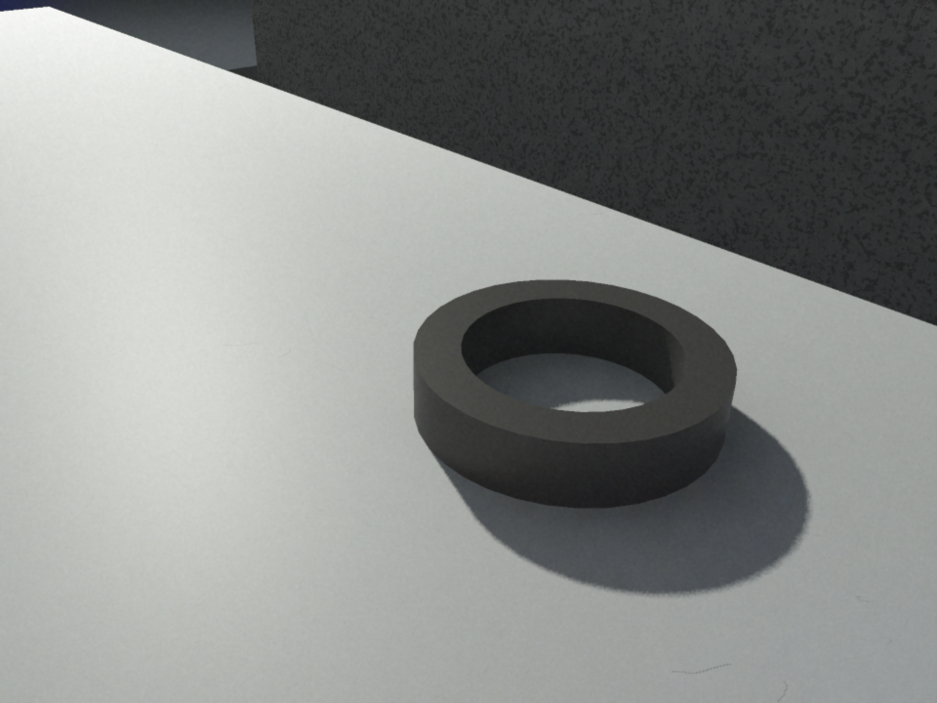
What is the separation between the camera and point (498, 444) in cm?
26.7

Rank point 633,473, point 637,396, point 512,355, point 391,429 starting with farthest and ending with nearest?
point 512,355, point 637,396, point 391,429, point 633,473

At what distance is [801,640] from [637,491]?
0.205 ft

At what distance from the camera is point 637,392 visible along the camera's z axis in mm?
327

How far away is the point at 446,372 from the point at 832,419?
0.138 m

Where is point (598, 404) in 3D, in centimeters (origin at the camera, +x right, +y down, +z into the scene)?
(4.6, 1.9, 31.9)

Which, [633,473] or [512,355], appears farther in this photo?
[512,355]

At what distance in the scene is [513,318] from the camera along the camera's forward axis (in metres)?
0.337

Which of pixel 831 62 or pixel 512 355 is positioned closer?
pixel 512 355

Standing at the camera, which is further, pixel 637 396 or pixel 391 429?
pixel 637 396

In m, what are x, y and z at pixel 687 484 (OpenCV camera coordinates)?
(0.068, 0.042, 0.280)

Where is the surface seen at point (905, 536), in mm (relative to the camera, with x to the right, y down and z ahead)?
(128, 54, 263)

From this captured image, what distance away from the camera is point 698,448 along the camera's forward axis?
275mm

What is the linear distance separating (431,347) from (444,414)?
0.034 meters

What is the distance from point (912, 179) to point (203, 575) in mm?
552

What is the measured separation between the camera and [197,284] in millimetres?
394

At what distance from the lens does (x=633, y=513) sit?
269 millimetres

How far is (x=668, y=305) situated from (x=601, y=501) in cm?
9.7

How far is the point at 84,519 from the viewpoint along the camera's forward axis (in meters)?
0.261

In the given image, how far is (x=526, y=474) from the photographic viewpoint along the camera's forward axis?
0.878ft

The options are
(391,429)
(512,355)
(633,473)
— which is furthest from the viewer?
(512,355)

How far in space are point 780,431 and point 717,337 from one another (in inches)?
1.50

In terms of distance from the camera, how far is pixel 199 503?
0.268 metres
